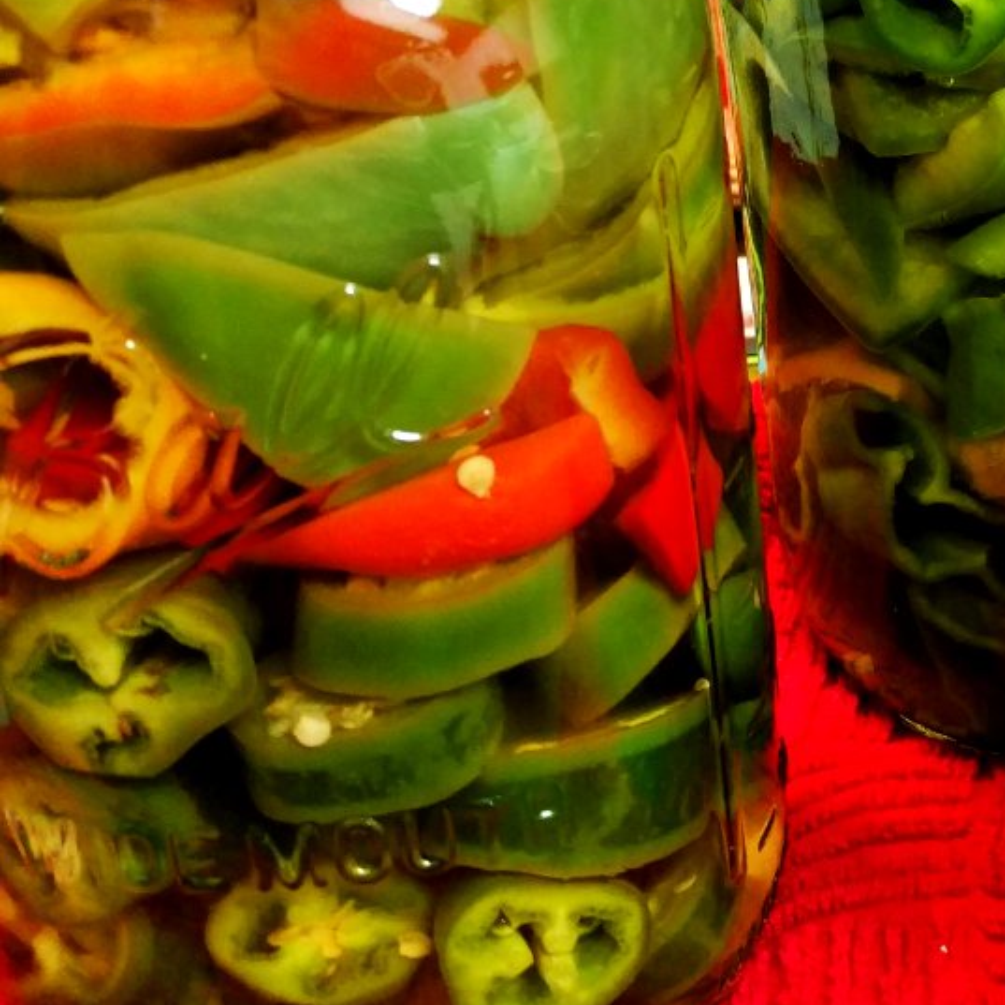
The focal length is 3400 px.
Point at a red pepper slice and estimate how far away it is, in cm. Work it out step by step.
Position in the image: (448, 511)
Edges: (204, 568), (609, 466)
Apparent size = sqrt((609 - 204)^2 + (568 - 466)^2) = 418 px
Real size: about 4.9 cm
Distance from the camera = focal length * real size / apparent size = 3400 * 4.9 / 418 = 39.9 cm
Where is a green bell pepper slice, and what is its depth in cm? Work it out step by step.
Position in the image: (302, 349)
Edges: (73, 270), (489, 408)
Apparent size = sqrt((489 - 73)^2 + (408 - 270)^2) = 438 px
Real size: about 5.1 cm
Distance from the camera = focal length * real size / apparent size = 3400 * 5.1 / 438 = 39.6 cm
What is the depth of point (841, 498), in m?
0.478
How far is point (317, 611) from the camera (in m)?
0.399
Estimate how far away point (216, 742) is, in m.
0.406
